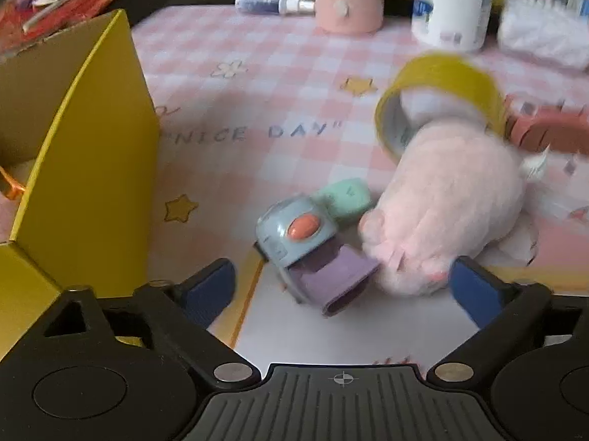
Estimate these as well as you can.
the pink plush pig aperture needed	2.5 in
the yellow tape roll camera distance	9.3 in
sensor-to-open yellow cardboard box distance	6.1 in
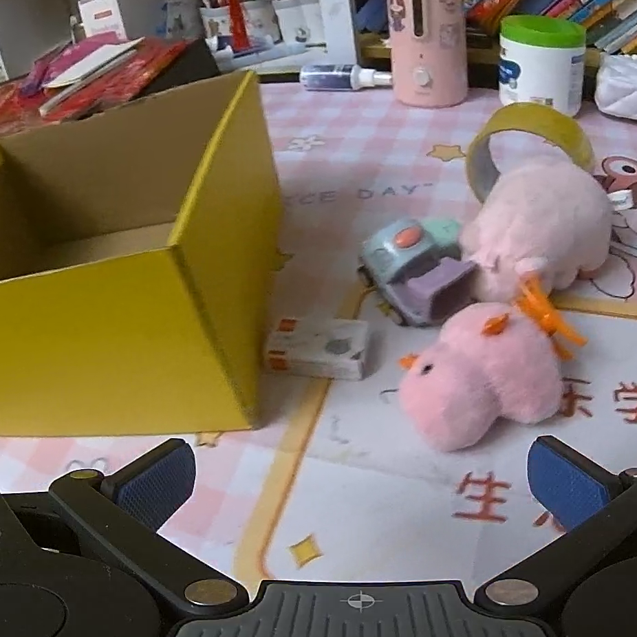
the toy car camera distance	10.9 in
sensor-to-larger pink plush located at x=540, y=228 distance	10.2 in
